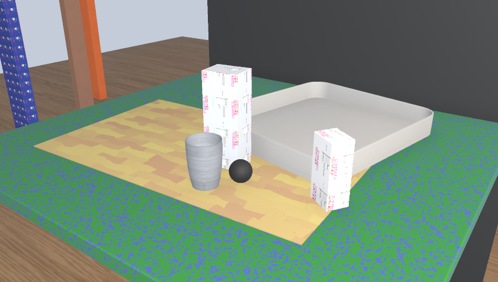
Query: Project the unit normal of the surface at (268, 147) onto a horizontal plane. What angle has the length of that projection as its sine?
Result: 90°
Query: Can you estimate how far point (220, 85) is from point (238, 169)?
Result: 14.2 centimeters
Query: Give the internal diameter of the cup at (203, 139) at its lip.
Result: 5.7 centimeters
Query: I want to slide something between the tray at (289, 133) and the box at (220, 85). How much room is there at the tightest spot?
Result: 2.0 centimeters
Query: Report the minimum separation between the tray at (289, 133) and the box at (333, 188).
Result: 2.6 centimeters
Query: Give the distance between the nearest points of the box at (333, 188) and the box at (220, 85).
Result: 14.4 centimeters
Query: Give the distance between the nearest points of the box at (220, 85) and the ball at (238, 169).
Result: 1.5 centimeters
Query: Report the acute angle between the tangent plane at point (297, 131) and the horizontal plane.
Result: 0°
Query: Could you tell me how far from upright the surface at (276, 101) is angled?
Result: 0°
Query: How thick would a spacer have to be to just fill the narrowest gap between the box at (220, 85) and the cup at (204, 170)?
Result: 3.4 centimeters
